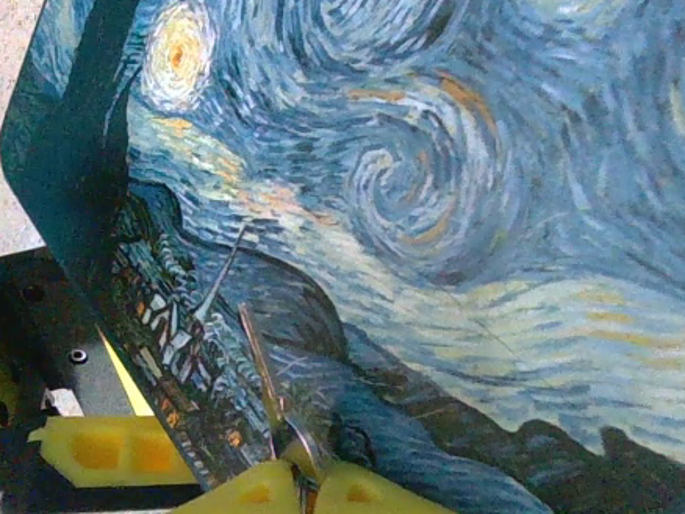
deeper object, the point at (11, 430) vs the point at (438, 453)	The point at (11, 430).
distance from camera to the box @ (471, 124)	8.1 cm.
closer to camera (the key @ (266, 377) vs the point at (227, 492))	The point at (227, 492).
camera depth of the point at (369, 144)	9.1 cm.
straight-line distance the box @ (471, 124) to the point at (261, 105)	3.9 cm.
